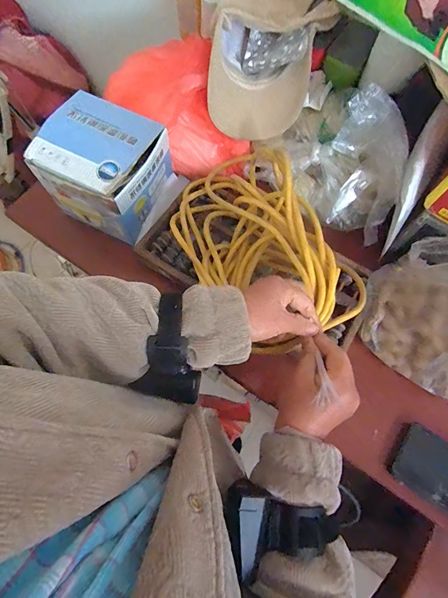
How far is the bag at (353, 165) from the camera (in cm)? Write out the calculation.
Edges: (368, 85), (368, 246)
Actual size ≈ 24.2 cm
Apparent size = 246 - 85 = 161 px
Focal length ≈ 330 px
Distance from the camera = focal length · actual size / apparent size = 330 · 24.2 / 161 = 49.6 cm
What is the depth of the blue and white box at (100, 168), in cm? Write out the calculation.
Edges: (34, 136), (167, 203)
Actual size ≈ 22.6 cm
Apparent size = √((167 - 34)² + (203 - 136)²) = 149 px
Distance from the camera = focal length · actual size / apparent size = 330 · 22.6 / 149 = 50.1 cm
